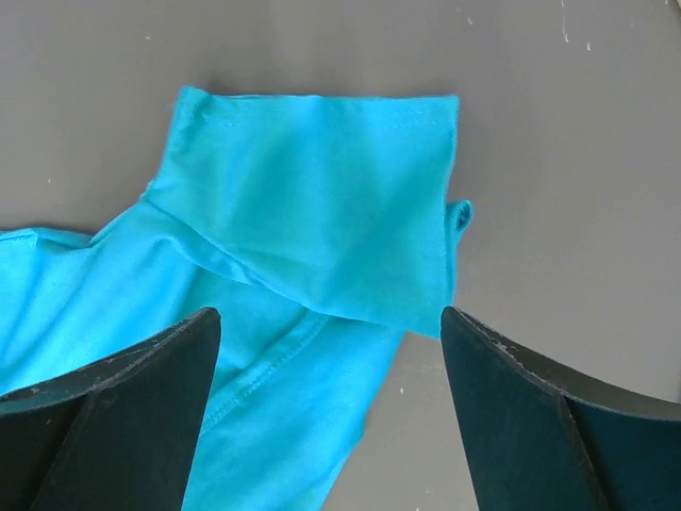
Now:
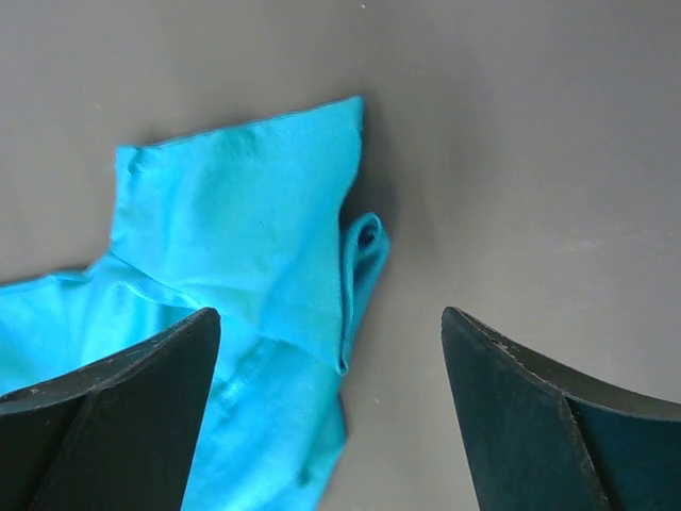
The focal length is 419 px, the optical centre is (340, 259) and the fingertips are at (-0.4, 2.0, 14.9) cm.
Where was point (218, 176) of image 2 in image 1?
[296, 141]
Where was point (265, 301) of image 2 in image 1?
[330, 278]
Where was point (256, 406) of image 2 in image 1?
[290, 391]
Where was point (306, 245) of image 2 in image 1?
[389, 227]
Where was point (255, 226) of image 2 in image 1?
[332, 200]
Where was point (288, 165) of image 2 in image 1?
[376, 145]
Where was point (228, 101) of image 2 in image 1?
[317, 71]
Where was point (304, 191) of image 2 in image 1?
[391, 173]
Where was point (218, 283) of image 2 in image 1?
[278, 253]
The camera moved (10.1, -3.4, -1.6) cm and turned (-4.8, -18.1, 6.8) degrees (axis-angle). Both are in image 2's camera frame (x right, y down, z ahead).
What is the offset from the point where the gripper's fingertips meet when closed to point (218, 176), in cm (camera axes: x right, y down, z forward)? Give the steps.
In image 1: (296, 141)
Lens distortion: small
Without the rotation = (296, 141) rotated by (4.8, 18.1, -6.8) degrees = (414, 99)
Disparity in x = 414 - 218 = 196 px
Pixels from centre = 414 - 340 = 74 px
Depth = (focal length * move right - pixels from centre * move ahead) / disparity = (419 * 10.1 - 74 * (-1.6)) / 196 = (4231.9 - (-118.4)) / 196 = 4350.3 / 196 = 22.2 cm
Right of the camera = (x - centre x) * depth / focal length = (218 - 340) * 22.2 / 419 = -6.5 cm
Down from the camera = (y - centre y) * depth / focal length = (176 - 259) * 22.2 / 419 = -4.4 cm
Offset = (right, down, depth) - fingertips = (-6.5, -4.4, 22.2) - (-0.4, 2.0, 14.9) = (-6.1, -6.4, 7.3) cm
If I closed now, would that point be between the fingertips? no
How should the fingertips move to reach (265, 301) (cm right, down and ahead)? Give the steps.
In image 1: (330, 278)
Lens distortion: small
Without the rotation = (330, 278) rotated by (4.8, 18.1, -6.8) degrees = (466, 236)
Disparity in x = 466 - 265 = 201 px
Pixels from centre = 466 - 340 = 126 px
Depth = (focal length * move right - pixels from centre * move ahead) / disparity = (419 * 10.1 - 126 * (-1.6)) / 201 = (4231.9 - (-201.6)) / 201 = 4433.5 / 201 = 22.1 cm
Right of the camera = (x - centre x) * depth / focal length = (265 - 340) * 22.1 / 419 = -4.0 cm
Down from the camera = (y - centre y) * depth / focal length = (301 - 259) * 22.1 / 419 = 2.2 cm
Offset = (right, down, depth) - fingertips = (-4.0, 2.2, 22.1) - (-0.4, 2.0, 14.9) = (-3.6, 0.2, 7.2) cm
If I closed now, would that point be between the fingertips? no
